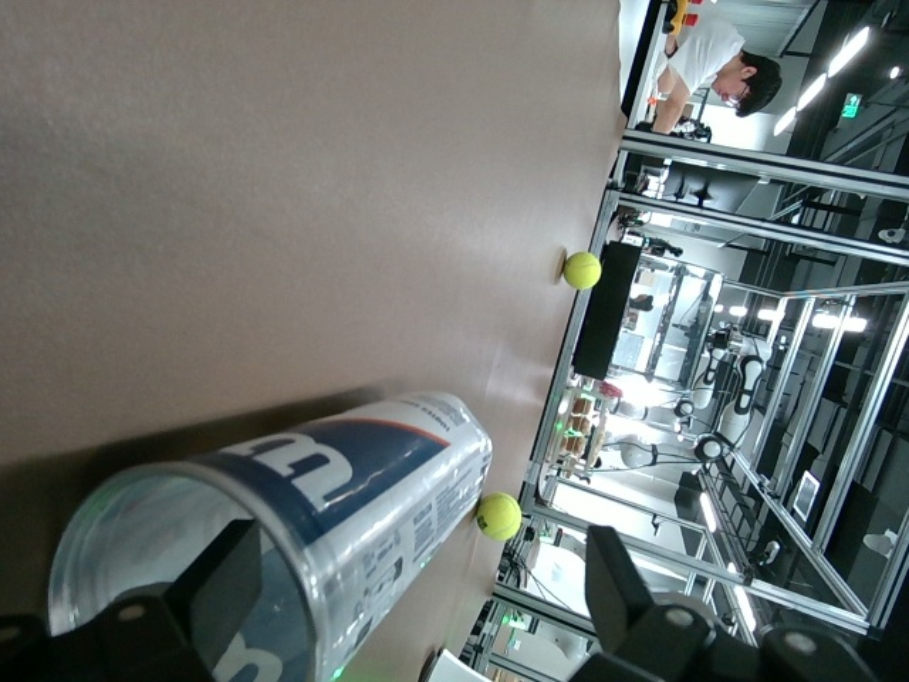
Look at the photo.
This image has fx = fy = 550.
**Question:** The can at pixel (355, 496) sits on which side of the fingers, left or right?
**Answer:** left

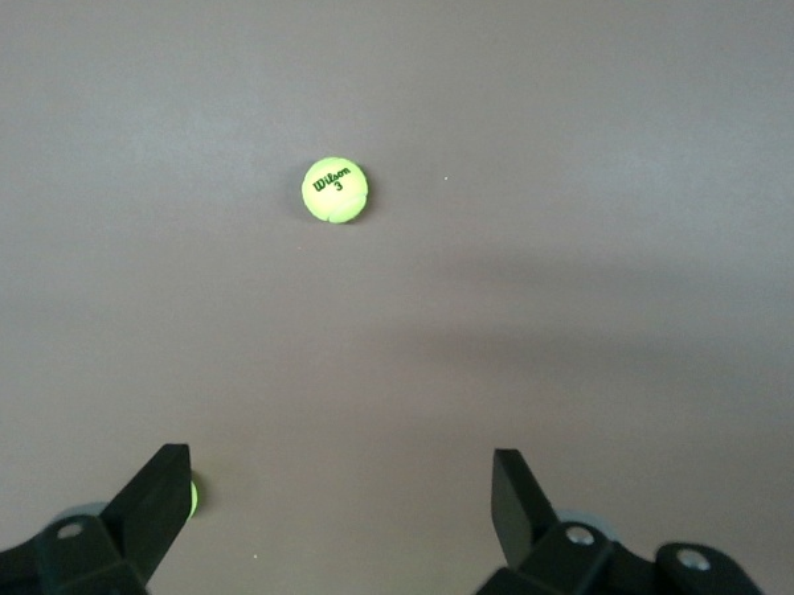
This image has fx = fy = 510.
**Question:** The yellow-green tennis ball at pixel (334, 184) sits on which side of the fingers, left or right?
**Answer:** left

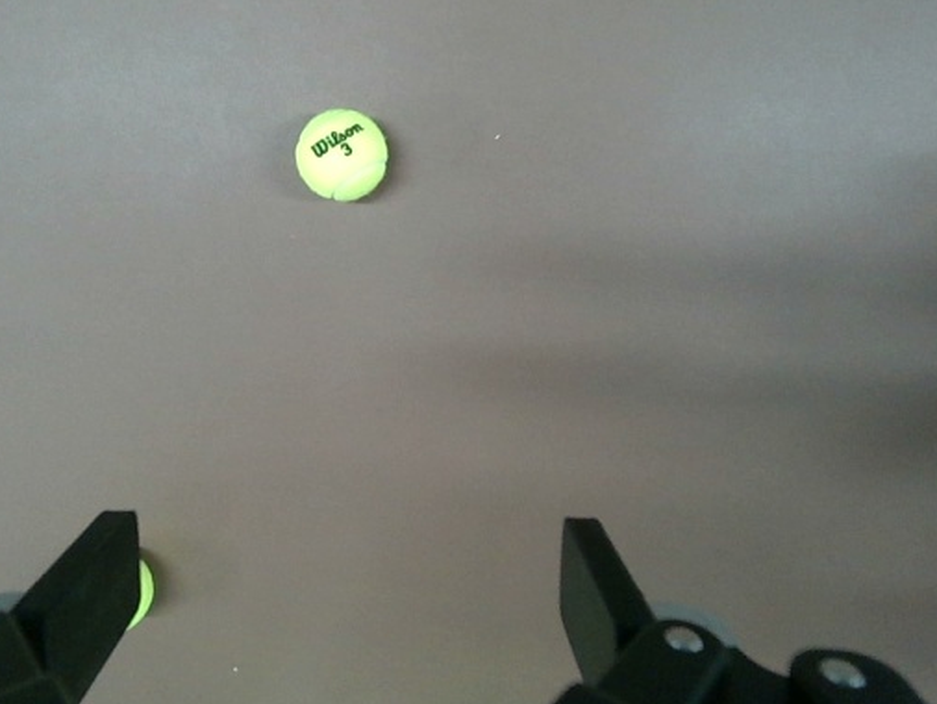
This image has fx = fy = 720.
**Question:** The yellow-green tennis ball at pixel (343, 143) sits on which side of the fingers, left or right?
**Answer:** left

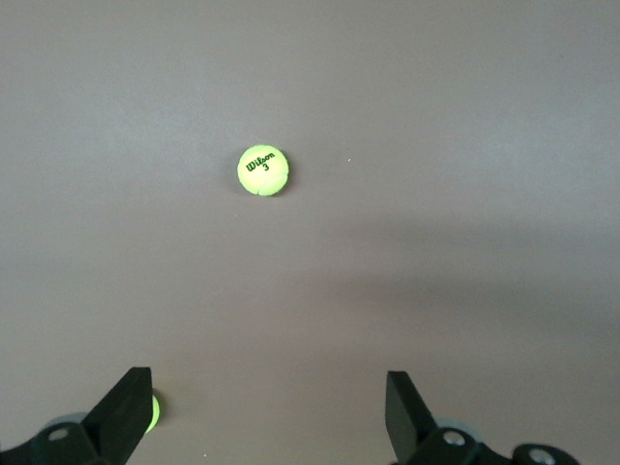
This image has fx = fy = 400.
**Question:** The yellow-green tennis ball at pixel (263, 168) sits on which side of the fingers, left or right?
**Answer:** left

